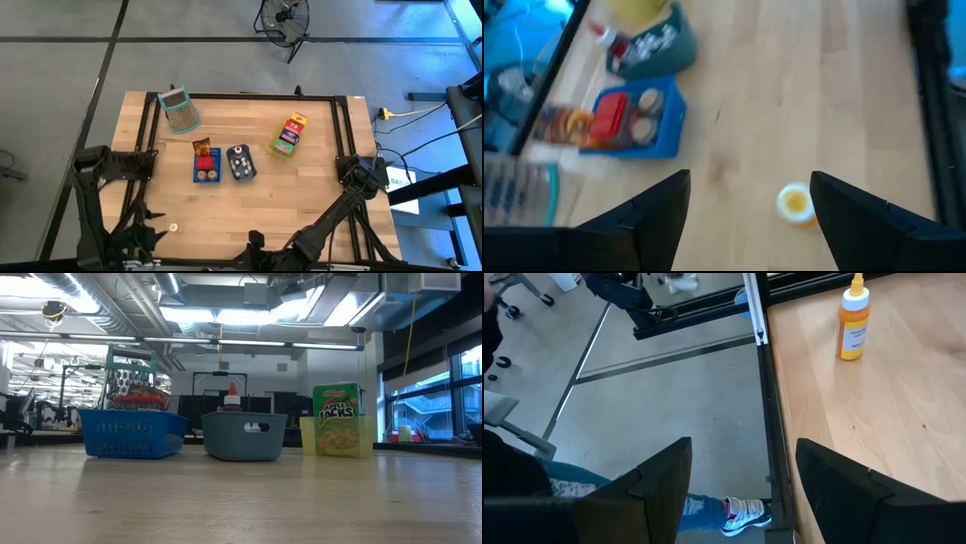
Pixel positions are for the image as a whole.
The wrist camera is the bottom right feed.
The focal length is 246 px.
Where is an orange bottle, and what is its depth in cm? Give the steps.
Pixel: (851, 322)
Opposite edges: (838, 315), (867, 316)
Apparent span = √((867 − 838)² + (316 − 315)²) = 29 px
True span ≈ 3.3 cm
Depth = focal length × true span ÷ apparent span = 246 × 3.3 ÷ 29 = 28.0 cm
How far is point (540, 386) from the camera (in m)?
2.31
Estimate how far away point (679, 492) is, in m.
0.09
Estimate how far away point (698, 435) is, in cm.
140.1
